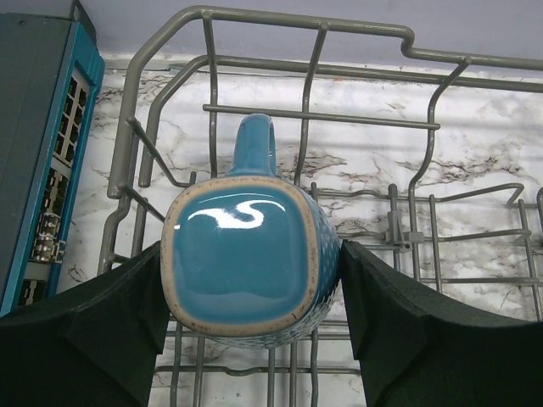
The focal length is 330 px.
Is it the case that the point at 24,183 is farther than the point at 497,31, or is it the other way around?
the point at 497,31

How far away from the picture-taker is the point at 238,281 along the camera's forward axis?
0.10 m

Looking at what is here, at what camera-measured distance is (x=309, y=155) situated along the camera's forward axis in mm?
250

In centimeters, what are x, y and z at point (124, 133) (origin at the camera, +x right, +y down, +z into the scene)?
(-6.3, -3.1, 13.9)

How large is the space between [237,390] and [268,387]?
0.02 m

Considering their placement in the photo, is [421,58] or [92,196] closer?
[421,58]

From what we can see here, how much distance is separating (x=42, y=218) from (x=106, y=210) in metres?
0.04

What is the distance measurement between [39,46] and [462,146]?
0.31 m

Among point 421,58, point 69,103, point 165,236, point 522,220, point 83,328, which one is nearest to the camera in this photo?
point 83,328

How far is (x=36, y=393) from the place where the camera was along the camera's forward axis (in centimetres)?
6.2

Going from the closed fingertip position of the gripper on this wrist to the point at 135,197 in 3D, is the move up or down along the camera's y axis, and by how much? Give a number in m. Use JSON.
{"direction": "up", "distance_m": 0.023}

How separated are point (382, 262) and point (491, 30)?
0.778 ft

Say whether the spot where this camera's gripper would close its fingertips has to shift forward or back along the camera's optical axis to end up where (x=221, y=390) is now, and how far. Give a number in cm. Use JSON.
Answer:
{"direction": "forward", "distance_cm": 5.5}

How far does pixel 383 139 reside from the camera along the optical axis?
0.26 meters

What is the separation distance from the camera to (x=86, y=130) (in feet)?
0.79

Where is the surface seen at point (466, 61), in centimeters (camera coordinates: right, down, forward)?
(10.6, -8.1, 18.1)

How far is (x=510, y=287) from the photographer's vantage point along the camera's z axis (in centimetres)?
23.4

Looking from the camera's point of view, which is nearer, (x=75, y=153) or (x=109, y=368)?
(x=109, y=368)

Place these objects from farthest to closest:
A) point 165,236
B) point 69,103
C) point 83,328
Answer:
1. point 69,103
2. point 165,236
3. point 83,328

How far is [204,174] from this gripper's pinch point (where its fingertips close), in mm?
110

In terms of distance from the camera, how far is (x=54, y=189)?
0.21m

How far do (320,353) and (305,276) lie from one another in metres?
0.13

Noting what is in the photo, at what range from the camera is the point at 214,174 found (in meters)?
0.23

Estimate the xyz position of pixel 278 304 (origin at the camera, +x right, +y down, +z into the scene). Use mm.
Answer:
(1, 29, 101)

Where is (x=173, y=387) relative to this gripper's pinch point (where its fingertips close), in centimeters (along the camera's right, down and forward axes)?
(-5.3, 8.8, 4.8)

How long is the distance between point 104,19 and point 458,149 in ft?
0.94

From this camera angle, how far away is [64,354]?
6.7 cm
